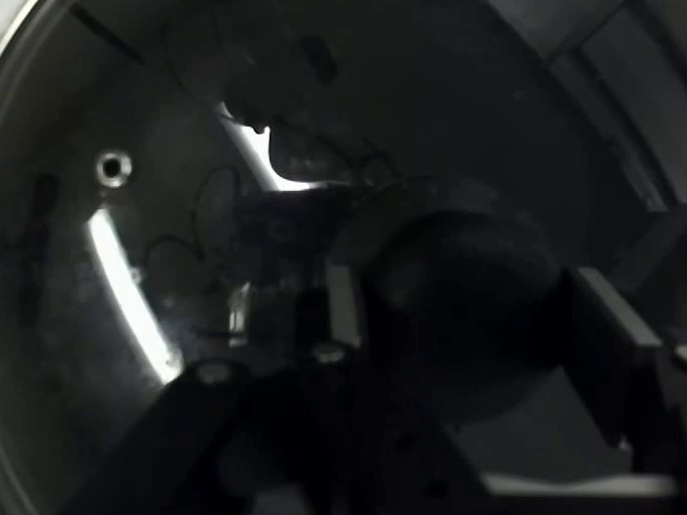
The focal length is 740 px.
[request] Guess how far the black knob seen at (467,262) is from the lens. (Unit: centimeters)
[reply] ~15.8 centimeters
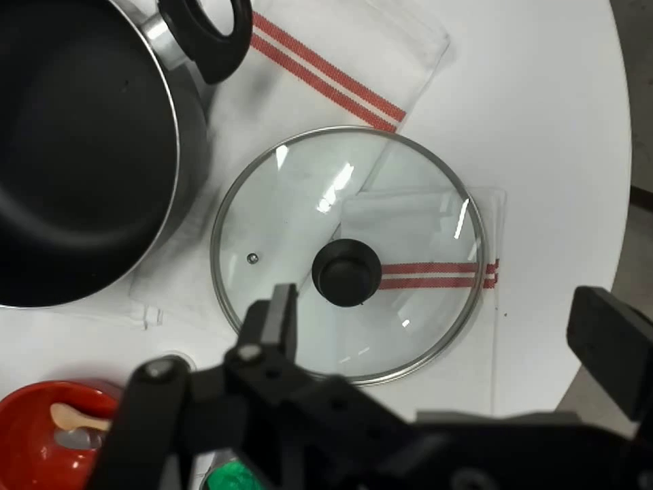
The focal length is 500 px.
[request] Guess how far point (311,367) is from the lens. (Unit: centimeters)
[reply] ~49.4 centimeters
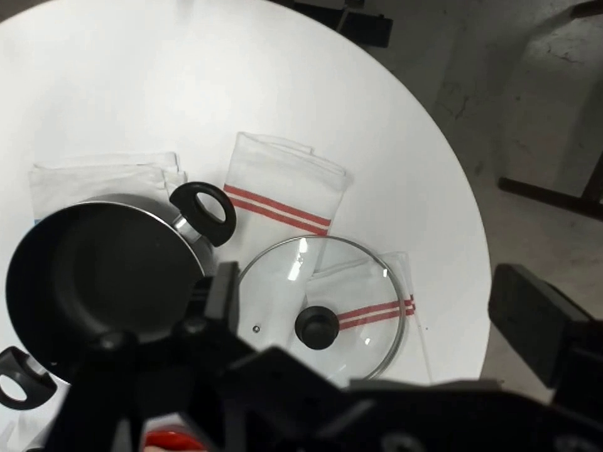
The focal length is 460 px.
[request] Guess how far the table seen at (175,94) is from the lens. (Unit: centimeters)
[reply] ~59.9 centimeters
